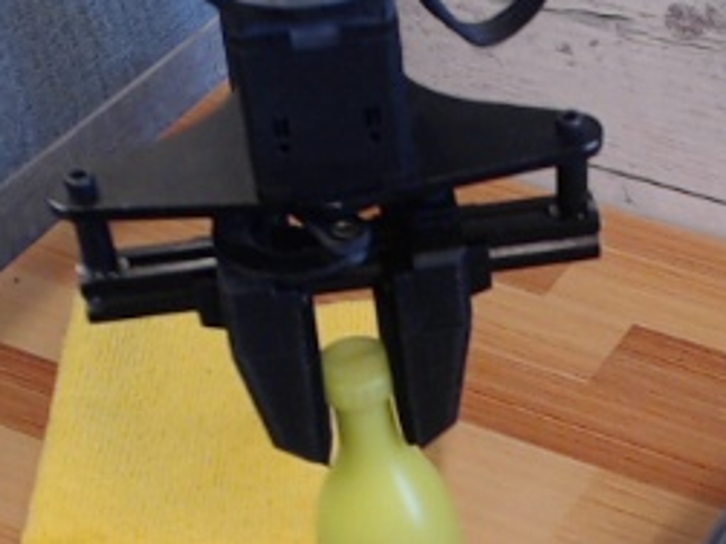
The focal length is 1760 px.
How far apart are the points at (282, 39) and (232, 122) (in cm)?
4.3
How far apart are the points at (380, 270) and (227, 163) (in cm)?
3.6
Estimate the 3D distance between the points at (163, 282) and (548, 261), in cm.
7.4
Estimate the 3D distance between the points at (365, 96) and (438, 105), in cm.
3.4
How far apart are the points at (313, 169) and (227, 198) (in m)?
0.017
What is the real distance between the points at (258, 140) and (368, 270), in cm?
4.0
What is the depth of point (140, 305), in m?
0.336
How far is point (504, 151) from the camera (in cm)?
32.8
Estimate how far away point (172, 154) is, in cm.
32.8
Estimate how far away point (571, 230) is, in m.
0.345
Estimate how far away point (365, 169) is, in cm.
31.7
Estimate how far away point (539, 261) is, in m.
0.348
